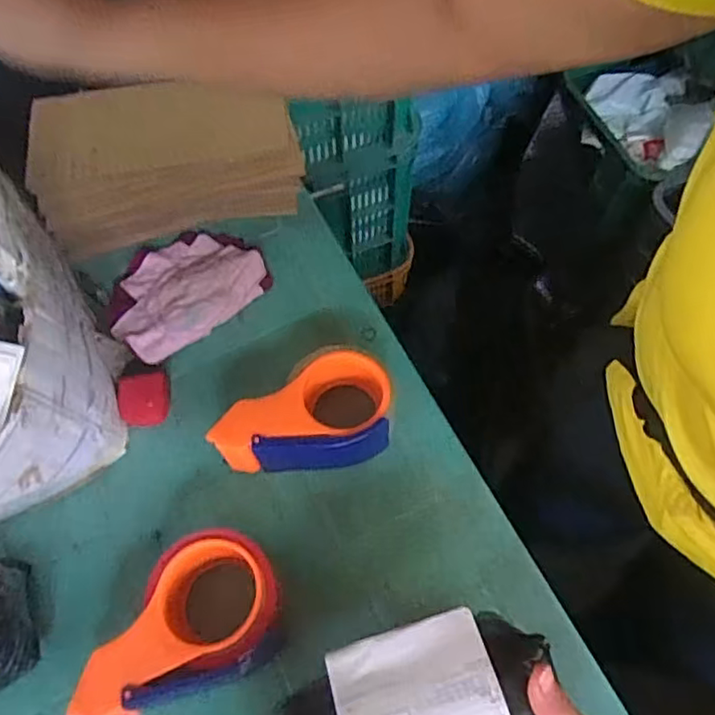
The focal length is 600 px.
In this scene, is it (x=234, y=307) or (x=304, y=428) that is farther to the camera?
(x=234, y=307)

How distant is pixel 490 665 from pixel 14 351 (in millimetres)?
381

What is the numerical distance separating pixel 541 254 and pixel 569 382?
29.4 centimetres

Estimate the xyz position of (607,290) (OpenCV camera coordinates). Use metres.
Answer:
(0.571, -0.152, 1.385)

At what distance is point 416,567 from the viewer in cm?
49.8

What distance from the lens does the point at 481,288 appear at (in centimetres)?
136.5

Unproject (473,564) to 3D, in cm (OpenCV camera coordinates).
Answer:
(9.5, 17.0, 49.5)

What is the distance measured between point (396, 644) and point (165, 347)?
346 mm

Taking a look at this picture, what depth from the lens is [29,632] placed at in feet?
1.47

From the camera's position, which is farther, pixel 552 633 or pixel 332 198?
pixel 332 198

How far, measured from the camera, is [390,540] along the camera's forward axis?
0.51 metres

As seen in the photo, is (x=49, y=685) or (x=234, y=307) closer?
(x=49, y=685)

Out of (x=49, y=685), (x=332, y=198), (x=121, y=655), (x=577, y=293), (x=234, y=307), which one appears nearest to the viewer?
(x=121, y=655)

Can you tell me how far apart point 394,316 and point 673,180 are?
62.8cm

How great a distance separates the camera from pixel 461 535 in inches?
19.88

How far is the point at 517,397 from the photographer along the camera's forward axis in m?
1.36

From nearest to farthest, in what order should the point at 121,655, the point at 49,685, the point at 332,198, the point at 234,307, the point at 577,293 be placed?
the point at 121,655
the point at 49,685
the point at 234,307
the point at 332,198
the point at 577,293

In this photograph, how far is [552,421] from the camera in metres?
1.33

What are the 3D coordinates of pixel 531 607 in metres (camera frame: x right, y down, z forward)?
(0.137, 0.197, 0.476)

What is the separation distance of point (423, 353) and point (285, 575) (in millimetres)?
903

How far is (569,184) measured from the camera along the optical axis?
1.31 metres

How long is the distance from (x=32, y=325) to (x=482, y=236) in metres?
1.05

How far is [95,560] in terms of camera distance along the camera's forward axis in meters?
0.52
